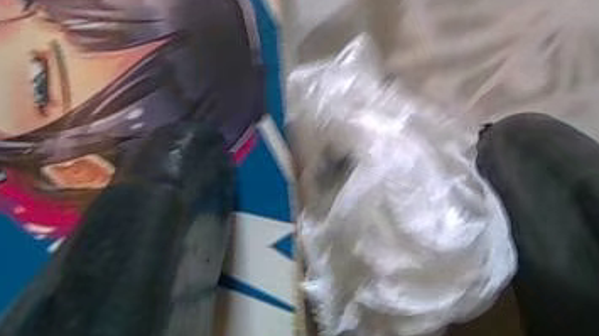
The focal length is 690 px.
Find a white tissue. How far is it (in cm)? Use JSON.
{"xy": [404, 233], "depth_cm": 8.9}
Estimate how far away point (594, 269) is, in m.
0.067
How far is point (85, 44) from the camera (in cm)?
10.5
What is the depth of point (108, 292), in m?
0.060
